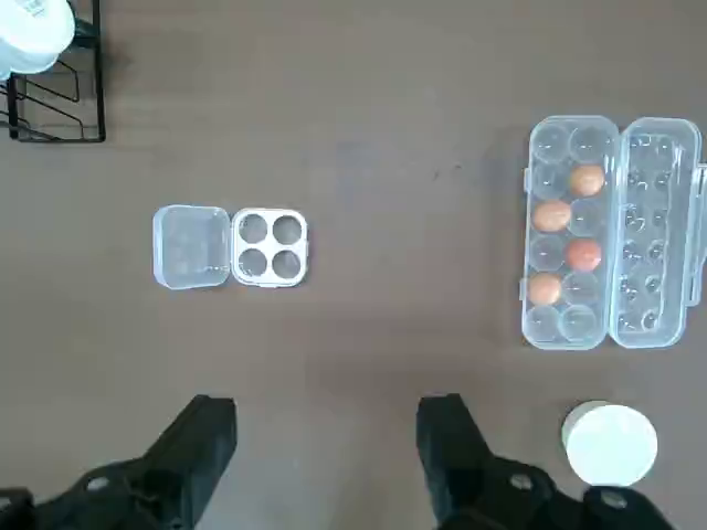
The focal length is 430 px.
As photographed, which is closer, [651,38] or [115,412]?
[651,38]

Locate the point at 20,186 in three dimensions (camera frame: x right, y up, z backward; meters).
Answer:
(-0.489, 0.122, -0.616)

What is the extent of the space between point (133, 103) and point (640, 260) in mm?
733

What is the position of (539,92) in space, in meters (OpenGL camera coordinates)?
(0.245, 0.238, -0.569)

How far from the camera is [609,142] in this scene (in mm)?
549

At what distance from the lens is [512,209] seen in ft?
1.93

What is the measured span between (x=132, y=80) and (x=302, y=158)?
263mm

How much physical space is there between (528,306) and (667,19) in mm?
414

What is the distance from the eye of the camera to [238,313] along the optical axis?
0.62 metres

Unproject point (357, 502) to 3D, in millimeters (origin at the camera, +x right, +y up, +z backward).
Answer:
(1, -353, -641)

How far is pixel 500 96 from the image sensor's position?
1.878 ft

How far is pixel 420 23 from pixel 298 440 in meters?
0.61

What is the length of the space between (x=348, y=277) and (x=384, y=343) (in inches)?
4.29

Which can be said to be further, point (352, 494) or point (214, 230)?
point (352, 494)

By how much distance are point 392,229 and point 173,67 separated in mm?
377

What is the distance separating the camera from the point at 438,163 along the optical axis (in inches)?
23.06

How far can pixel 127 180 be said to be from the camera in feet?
1.99

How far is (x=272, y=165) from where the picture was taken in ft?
1.96

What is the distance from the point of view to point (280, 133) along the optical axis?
59.1 cm

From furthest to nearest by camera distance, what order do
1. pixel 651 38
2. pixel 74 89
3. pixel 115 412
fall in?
pixel 115 412, pixel 74 89, pixel 651 38

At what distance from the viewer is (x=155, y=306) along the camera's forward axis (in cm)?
62.5

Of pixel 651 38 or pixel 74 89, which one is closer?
pixel 651 38

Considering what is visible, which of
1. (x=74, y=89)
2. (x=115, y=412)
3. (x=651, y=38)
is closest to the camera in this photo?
(x=651, y=38)
